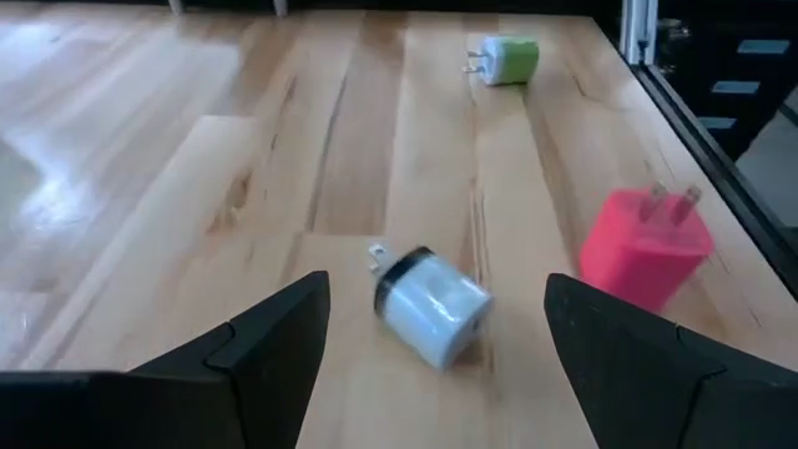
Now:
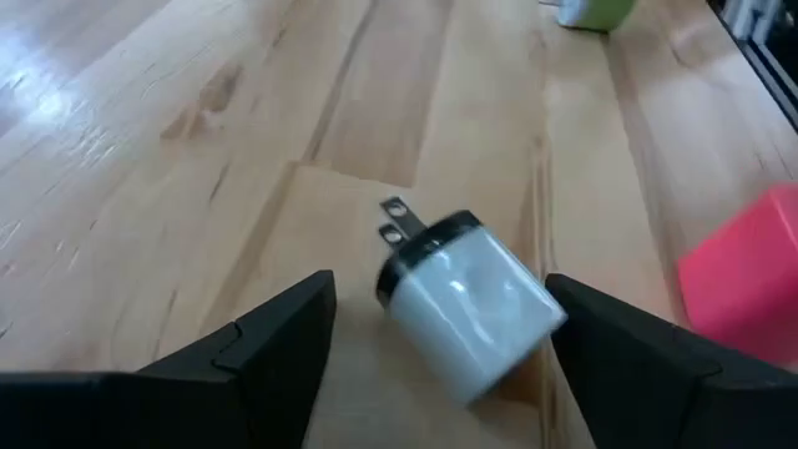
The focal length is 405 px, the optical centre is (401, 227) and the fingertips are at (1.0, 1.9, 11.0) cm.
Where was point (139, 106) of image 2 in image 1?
[186, 213]
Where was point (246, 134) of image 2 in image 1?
[262, 219]
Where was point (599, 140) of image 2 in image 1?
[519, 172]
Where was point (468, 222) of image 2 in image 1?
[424, 253]
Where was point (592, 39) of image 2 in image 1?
[513, 90]
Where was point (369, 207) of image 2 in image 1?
[357, 254]
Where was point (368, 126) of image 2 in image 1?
[347, 196]
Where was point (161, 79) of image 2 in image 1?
[198, 191]
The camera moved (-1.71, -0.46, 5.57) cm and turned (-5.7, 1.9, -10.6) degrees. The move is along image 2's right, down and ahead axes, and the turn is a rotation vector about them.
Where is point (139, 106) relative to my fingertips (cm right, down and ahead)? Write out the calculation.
Match in image 1: (186, 213)
Lens distortion: small
With the camera's turn undone = (186, 213) rotated by (5.7, -1.9, 10.6) degrees = (176, 130)
Parallax in x = 176 − 139 = 37 px
Pixels from centre = 176 − 401 = -225 px
Depth = (focal length × move right − pixels from centre × move ahead) ÷ parallax = (405 × (-1.71) − (-225) × 5.57) ÷ 37 = (-692.55 − (-1253.25)) ÷ 37 = 560.7 ÷ 37 = 15.2 cm
Right of the camera ≈ -10.0 cm
Down from the camera ≈ -4.6 cm
Offset = (right, down, depth) − fingertips = (-10.0, -4.6, 15.2) − (1.0, 1.9, 11.0) = (-11.0, -6.5, 4.2) cm
Between the fingers? no
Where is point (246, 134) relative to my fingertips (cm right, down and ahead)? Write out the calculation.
Match in image 1: (262, 219)
Lens distortion: small
With the camera's turn undone = (262, 219) rotated by (5.7, -1.9, 10.6) degrees = (253, 151)
Parallax in y = 151 − 134 = 17 px
Pixels from centre = 151 − 227 = -76 px
Depth = (focal length × move down − pixels from centre × move ahead) ÷ parallax = (405 × (-0.46) − (-76) × 5.57) ÷ 17 = (-186.3 − (-423.32)) ÷ 17 = 237.02 ÷ 17 = 13.9 cm
Right of the camera = (x − centre x) × depth ÷ focal length = (246 − 401) × 13.9 ÷ 405 = -5.3 cm
Down from the camera = (y − centre y) × depth ÷ focal length = (134 − 227) × 13.9 ÷ 405 = -3.2 cm
Offset = (right, down, depth) − fingertips = (-5.3, -3.2, 13.9) − (1.0, 1.9, 11.0) = (-6.3, -5.1, 2.9) cm
Between the fingers? no
